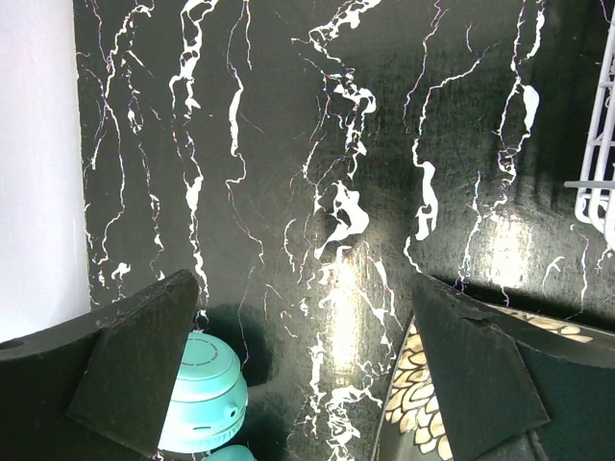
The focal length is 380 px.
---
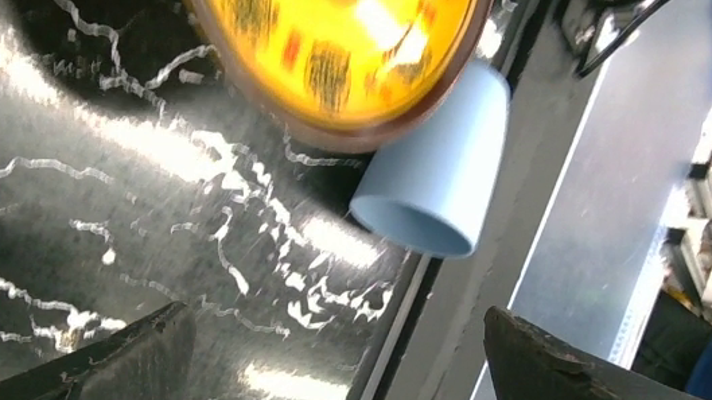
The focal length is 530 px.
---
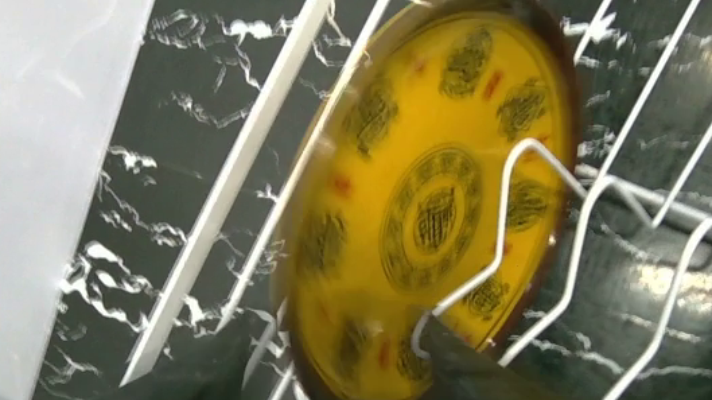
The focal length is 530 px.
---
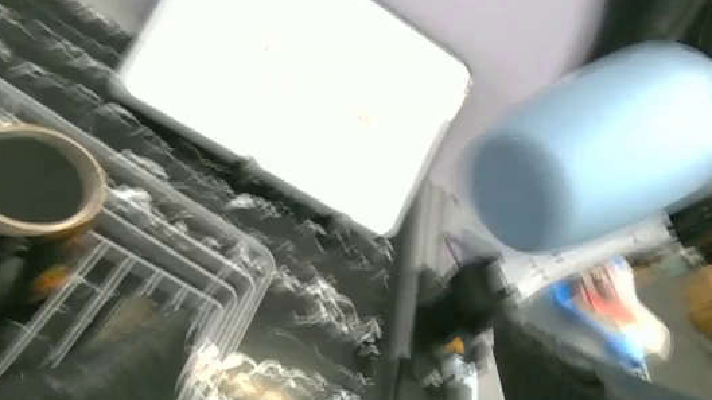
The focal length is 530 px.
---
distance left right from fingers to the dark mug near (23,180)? 9.7 inches left
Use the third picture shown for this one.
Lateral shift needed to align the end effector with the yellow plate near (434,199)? 1.2 inches right
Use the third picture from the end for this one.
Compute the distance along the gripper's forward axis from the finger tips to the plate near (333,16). 4.0 inches
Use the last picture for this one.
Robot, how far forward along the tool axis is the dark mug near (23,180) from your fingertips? 8.3 inches
